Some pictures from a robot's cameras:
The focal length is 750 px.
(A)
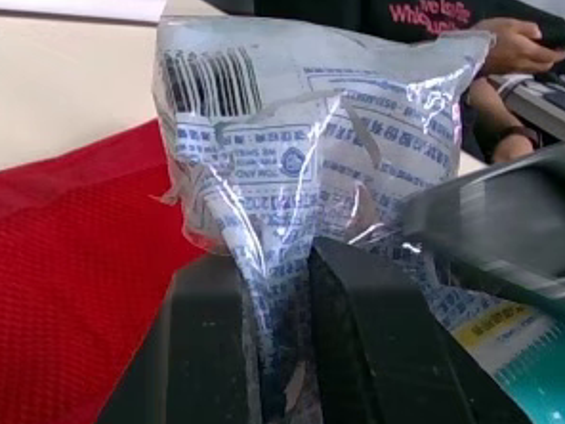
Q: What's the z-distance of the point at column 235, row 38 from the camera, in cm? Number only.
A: 11.3
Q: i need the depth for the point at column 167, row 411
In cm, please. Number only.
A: 6.5
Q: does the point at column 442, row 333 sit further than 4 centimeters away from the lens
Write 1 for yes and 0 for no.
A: 1
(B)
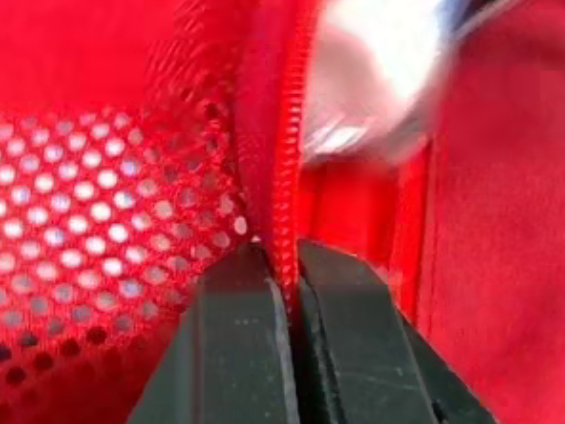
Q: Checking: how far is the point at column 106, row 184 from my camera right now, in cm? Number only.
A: 11.1
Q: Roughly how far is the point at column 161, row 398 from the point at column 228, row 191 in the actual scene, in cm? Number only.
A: 4.8
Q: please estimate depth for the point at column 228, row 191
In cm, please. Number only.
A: 11.0
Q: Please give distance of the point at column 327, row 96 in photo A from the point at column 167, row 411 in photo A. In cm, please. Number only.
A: 6.0
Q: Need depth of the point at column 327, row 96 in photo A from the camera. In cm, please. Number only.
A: 11.0
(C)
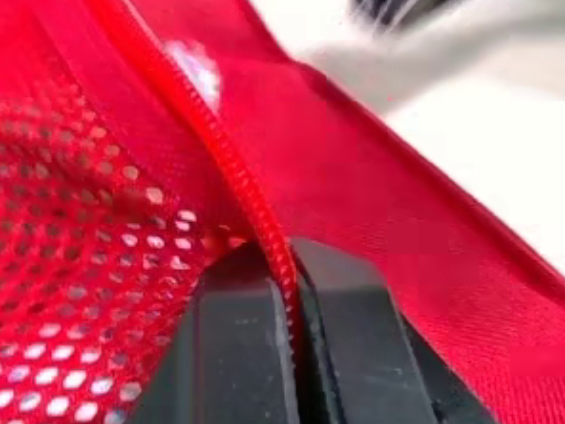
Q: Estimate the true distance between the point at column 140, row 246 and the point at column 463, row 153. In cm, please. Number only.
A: 8.6
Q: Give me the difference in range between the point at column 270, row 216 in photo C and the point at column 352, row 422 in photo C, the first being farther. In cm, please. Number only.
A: 2.5
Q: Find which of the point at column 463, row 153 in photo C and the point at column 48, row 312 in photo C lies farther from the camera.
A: point at column 463, row 153 in photo C
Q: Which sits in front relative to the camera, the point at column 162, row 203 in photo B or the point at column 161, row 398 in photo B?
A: point at column 161, row 398 in photo B
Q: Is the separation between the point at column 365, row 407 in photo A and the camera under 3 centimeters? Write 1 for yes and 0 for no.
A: 0
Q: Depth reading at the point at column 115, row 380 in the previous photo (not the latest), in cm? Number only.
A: 9.5
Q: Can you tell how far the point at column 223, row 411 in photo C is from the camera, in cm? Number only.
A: 6.2
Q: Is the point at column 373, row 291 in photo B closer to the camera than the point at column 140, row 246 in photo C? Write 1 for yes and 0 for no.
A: 1
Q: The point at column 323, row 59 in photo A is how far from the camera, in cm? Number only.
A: 11.5
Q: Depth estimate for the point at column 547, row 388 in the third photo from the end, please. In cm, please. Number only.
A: 10.4
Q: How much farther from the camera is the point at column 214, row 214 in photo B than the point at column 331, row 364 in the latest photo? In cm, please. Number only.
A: 4.0
